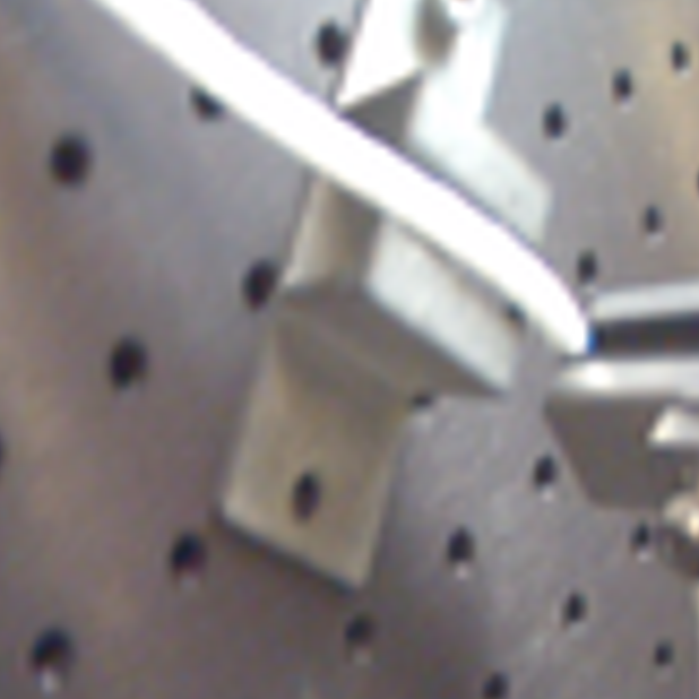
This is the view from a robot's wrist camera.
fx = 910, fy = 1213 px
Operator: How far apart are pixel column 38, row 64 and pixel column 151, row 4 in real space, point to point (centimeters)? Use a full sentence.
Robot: The estimated distance from pixel column 151, row 4 to pixel column 38, row 64 is 2.2 centimeters.
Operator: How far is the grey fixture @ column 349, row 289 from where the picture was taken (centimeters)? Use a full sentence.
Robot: The estimated depth of the grey fixture @ column 349, row 289 from the camera is 12.8 centimeters.
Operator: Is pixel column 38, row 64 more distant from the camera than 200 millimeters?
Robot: Nope.
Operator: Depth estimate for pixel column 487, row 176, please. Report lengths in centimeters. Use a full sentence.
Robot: Pixel column 487, row 176 appears at a camera distance of 13.5 centimeters.
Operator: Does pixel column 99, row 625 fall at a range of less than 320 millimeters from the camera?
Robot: Yep.
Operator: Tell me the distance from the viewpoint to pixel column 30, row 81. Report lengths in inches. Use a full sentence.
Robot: Pixel column 30, row 81 sits 4.9 inches from the camera.
